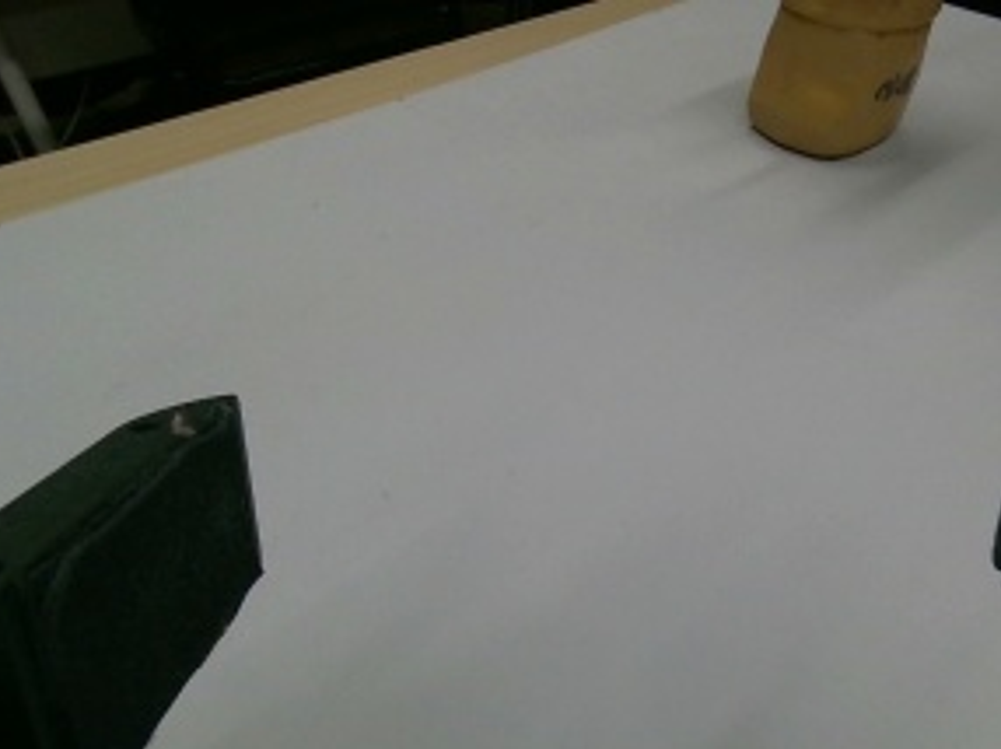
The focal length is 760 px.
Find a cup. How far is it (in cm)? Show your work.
Position in the image: (845, 43)
Edge pixels: (769, 44), (912, 90)
Span in the image = sqrt((912 - 769)^2 + (90 - 44)^2) = 150 px
Physical span ≈ 7.3 cm
Distance = focal length * physical span / span in the image = 760 * 7.3 / 150 = 37.0 cm
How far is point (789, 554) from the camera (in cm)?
21.1
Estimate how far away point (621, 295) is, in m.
0.291
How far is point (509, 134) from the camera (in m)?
0.382
